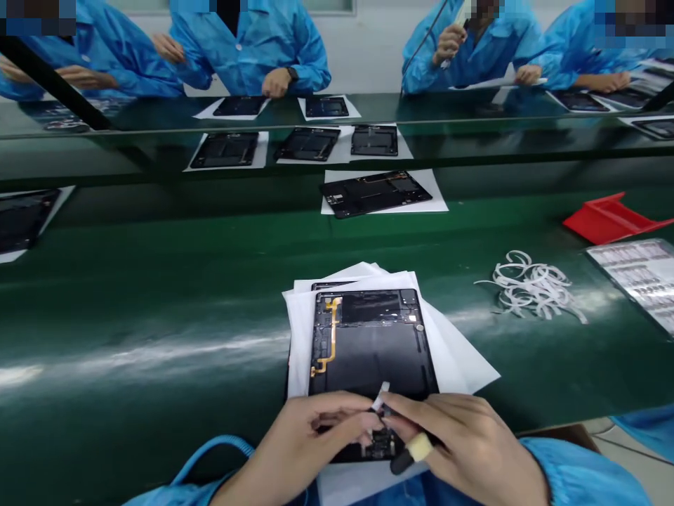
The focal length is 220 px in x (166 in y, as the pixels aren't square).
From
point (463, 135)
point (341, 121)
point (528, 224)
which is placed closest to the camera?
point (528, 224)

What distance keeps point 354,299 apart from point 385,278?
6.8 centimetres

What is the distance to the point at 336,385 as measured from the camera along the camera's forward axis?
0.274m

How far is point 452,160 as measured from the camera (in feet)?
2.188

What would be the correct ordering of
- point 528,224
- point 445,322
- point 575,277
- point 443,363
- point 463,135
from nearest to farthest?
1. point 443,363
2. point 445,322
3. point 575,277
4. point 528,224
5. point 463,135

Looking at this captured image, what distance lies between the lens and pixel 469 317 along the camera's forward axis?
0.321 meters

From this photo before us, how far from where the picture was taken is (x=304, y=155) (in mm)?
632

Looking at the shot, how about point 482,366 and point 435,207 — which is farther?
point 435,207

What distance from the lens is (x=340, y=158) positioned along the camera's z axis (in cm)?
60.6

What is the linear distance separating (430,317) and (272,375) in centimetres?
23.7

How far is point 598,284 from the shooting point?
32.8 cm

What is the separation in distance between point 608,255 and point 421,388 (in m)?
0.466

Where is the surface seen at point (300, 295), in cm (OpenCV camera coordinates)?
(-5.4, 8.7, 35.0)

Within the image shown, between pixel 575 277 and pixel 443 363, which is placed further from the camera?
pixel 575 277

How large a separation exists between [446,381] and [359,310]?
15.7cm

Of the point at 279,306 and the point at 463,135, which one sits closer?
the point at 279,306

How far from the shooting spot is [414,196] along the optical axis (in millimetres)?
494

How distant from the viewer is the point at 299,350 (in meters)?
0.304

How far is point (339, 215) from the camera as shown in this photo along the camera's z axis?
47.8 centimetres

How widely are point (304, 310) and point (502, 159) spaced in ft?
3.391

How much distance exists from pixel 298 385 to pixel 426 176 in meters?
0.612

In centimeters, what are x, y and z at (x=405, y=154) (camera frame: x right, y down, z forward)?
(20.0, -37.9, 61.3)

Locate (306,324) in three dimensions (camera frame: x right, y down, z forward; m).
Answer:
(-0.042, 0.135, 0.320)
